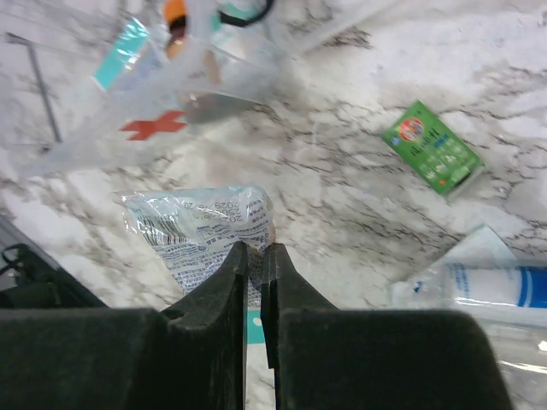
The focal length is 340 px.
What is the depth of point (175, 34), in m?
0.28
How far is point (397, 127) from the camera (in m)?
0.22
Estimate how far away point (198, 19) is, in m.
0.17
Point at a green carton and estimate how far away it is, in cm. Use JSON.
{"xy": [426, 144], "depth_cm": 21.7}
